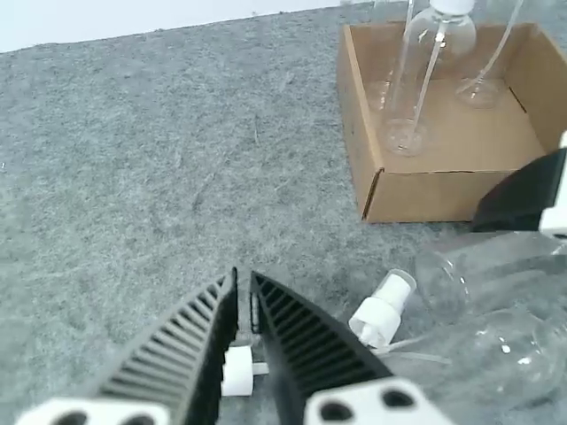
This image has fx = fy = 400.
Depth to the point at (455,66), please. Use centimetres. Depth: 40.9 centimetres.
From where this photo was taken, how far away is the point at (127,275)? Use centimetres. That's 29.0 centimetres.
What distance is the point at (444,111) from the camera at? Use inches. The point at (444,111) sits about 15.3 inches away.
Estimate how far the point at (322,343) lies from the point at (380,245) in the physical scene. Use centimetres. My estimate is 21.2 centimetres.
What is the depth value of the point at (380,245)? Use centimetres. It's roughly 29.7 centimetres from the lens.
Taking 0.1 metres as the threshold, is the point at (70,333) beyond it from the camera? Yes.
